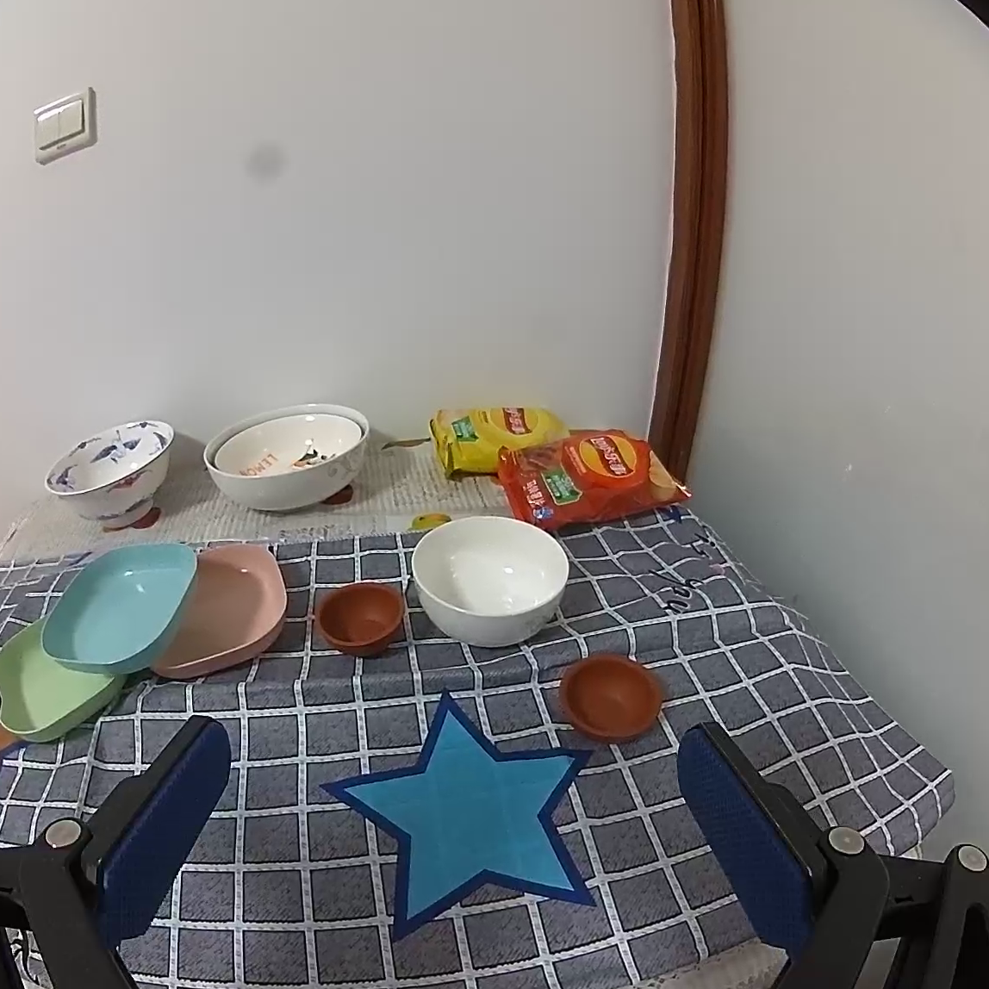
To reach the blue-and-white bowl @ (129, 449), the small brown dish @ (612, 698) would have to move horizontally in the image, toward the left.
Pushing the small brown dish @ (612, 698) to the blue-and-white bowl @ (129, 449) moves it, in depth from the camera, farther
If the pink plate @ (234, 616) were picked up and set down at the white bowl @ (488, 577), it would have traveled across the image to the right.
